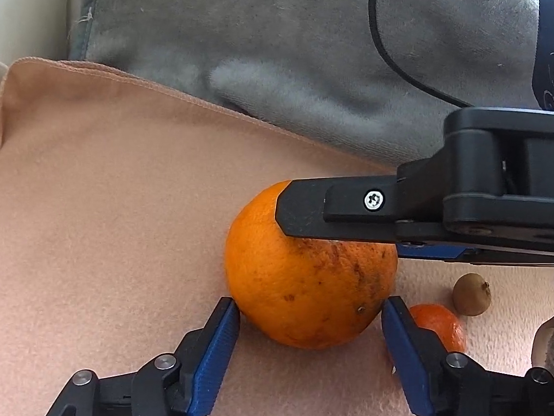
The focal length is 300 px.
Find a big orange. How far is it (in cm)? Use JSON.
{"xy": [310, 293], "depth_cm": 9.8}
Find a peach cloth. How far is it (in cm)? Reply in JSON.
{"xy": [77, 251], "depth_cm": 11.0}
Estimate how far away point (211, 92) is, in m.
0.182
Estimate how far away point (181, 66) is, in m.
0.171
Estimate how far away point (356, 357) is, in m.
0.138
